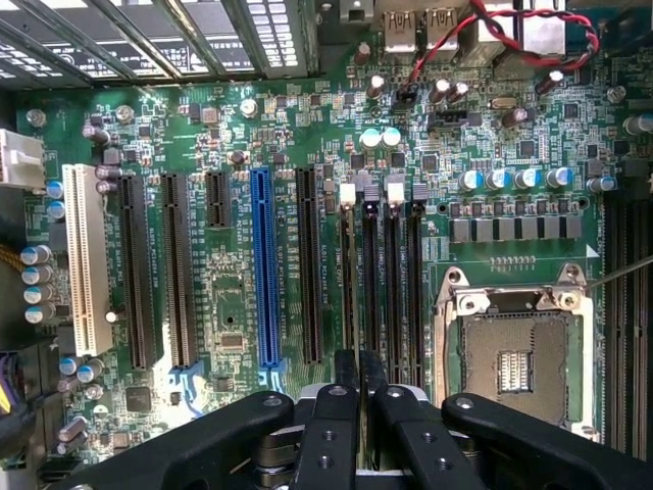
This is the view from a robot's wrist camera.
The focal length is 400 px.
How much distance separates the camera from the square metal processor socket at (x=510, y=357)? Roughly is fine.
Depth: 19 centimetres.
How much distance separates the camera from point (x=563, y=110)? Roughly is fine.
Depth: 19 centimetres.
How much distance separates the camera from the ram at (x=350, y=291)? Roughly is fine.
Depth: 19 centimetres.
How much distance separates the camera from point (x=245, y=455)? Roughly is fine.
Depth: 9 centimetres.
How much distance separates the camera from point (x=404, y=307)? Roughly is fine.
Depth: 19 centimetres.
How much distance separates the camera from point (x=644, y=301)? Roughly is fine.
Depth: 19 centimetres.
